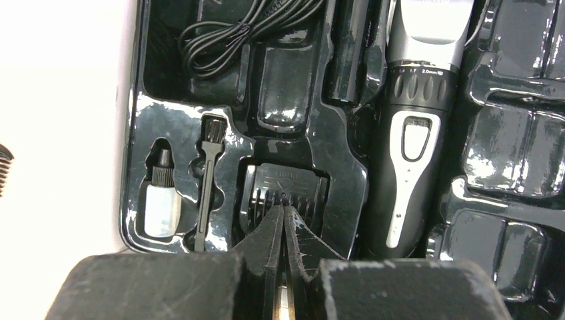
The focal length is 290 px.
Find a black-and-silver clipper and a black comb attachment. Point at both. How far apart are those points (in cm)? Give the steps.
Black-and-silver clipper: at (430, 21), depth ≈ 14.5 cm
Black comb attachment: at (279, 185), depth ≈ 16.4 cm
Offset across the image ≈ 11.4 cm
Depth offset = 16.4 - 14.5 = 1.9 cm
Distance = √(offset across the image² + depth offset²) = √(11.4² + 1.9²) = 11.6 cm
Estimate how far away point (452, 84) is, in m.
0.14
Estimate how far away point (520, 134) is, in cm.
14.3
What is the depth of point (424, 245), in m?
0.16
